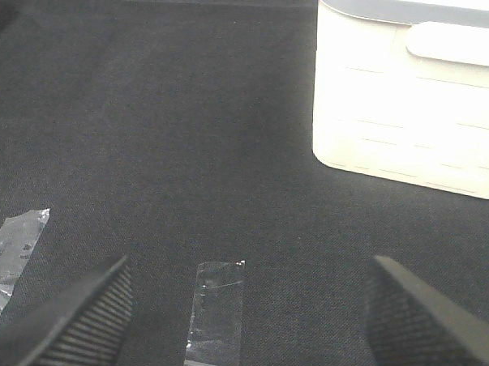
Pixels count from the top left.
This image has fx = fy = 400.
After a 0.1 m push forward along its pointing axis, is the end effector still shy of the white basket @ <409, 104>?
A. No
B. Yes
B
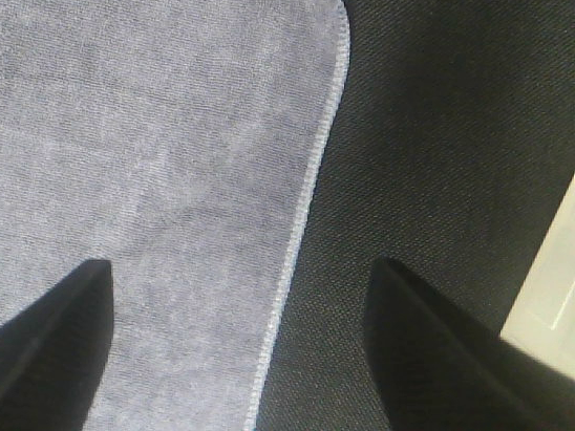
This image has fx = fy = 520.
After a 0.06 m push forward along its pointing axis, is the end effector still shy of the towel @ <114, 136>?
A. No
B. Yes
B
